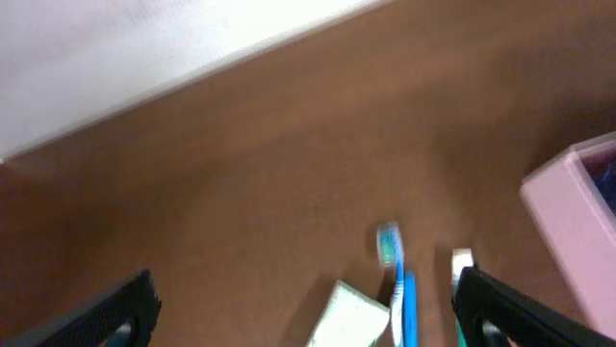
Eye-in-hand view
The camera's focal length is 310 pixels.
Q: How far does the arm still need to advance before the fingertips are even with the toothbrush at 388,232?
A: I'd say 19.6 cm.
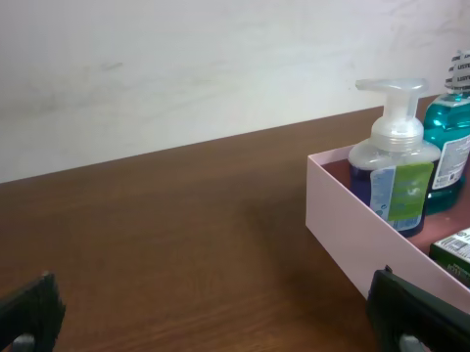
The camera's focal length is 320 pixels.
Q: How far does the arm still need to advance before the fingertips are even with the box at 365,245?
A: I'd say 14.2 cm.
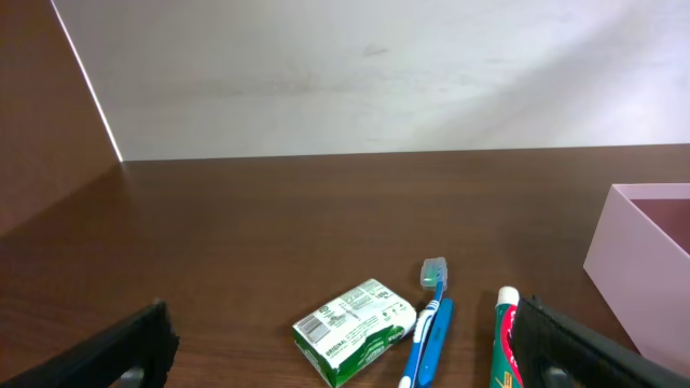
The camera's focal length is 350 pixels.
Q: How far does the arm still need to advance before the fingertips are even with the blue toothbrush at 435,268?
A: I'd say 19.9 cm.
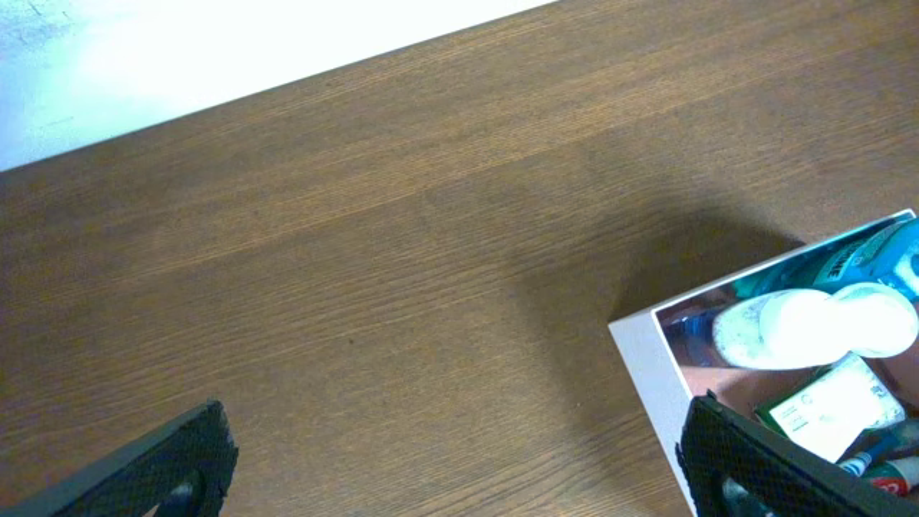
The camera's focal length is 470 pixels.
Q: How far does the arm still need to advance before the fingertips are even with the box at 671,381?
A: I'd say 16.5 cm.
